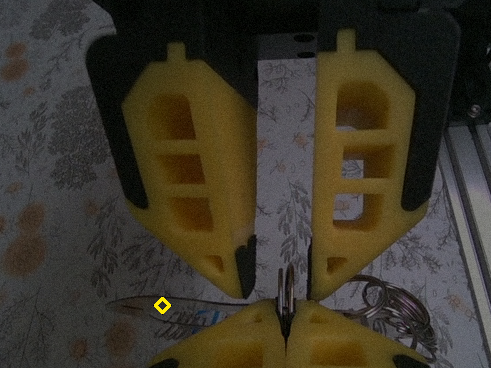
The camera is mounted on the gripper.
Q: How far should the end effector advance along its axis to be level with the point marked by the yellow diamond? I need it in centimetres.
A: 17.0 cm
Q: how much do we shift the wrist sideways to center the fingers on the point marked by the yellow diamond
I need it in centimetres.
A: 11.1 cm left
